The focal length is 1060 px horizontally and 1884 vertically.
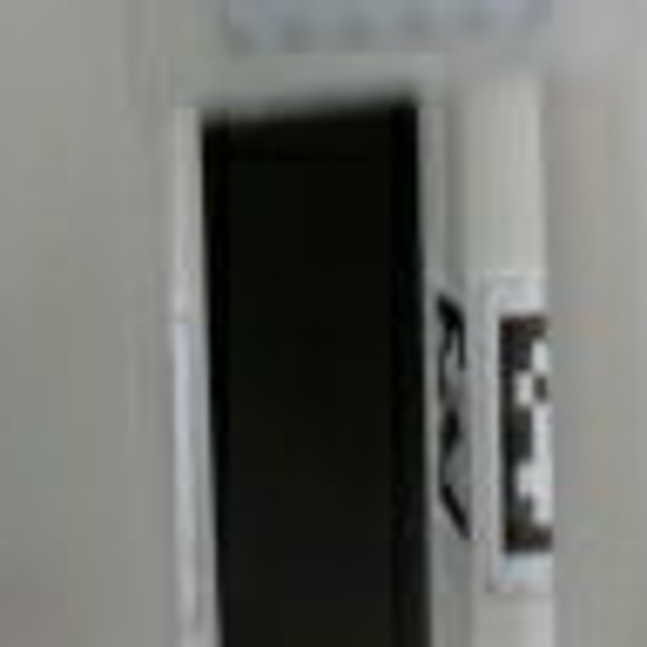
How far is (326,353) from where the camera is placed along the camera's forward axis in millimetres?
198

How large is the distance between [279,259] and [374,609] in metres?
0.044

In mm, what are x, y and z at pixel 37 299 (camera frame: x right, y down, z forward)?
(-21, -1, 78)

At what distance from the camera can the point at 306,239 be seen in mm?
193

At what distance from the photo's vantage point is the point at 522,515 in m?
0.162

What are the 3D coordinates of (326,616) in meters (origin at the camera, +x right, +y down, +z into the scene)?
(0.001, 0.032, 0.208)

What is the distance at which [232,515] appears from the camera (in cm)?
20.2

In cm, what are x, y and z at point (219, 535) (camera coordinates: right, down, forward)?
(-2.0, 2.3, 20.3)

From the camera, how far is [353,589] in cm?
20.7

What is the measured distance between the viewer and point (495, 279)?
0.526 feet

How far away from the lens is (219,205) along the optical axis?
191mm

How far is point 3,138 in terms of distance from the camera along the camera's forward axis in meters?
0.076

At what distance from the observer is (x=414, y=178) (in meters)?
0.192

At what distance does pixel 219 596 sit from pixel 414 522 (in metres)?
0.038
